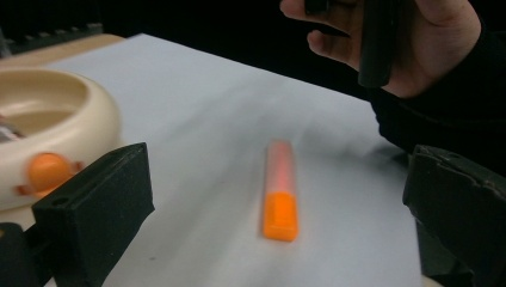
Q1. how far away is the orange marker from the camera in this shot
(Unit: cm)
A1. Around 21.0 cm

Q2. Please check if the orange marker's width goes beyond 1.3 cm. True or false?
A2. True

